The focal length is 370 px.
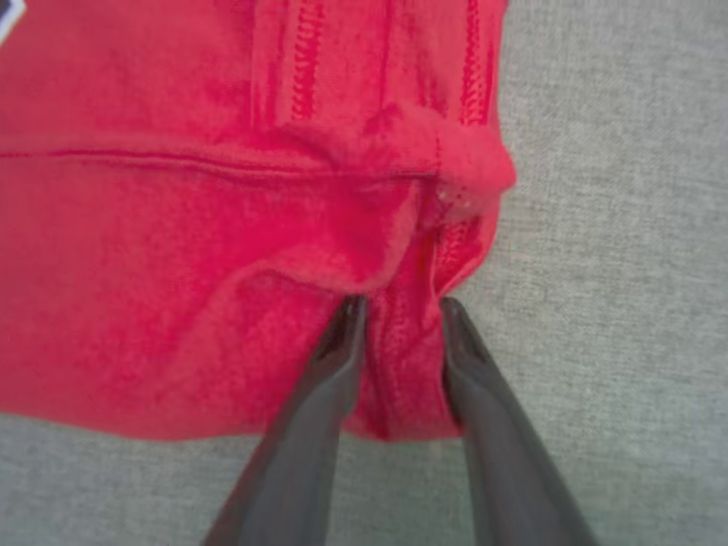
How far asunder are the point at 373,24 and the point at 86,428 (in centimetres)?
13.2

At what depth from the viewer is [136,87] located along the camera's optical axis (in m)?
0.10

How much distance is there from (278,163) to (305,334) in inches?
1.65

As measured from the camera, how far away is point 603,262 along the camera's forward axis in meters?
0.09

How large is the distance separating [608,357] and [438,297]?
0.157 ft

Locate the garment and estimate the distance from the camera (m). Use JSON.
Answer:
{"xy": [92, 265], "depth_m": 0.100}

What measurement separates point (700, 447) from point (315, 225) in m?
0.12

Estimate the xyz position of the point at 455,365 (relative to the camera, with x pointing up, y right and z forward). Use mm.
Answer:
(-18, 18, 72)

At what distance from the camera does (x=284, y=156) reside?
3.54 inches

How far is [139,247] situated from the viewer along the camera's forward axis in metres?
0.10

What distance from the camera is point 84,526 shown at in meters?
0.11

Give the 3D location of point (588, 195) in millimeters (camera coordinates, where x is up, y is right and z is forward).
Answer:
(20, 58, 93)

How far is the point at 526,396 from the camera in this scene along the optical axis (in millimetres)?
94

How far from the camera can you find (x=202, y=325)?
95 mm

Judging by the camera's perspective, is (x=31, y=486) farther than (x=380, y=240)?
Yes

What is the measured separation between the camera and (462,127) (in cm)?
8.2
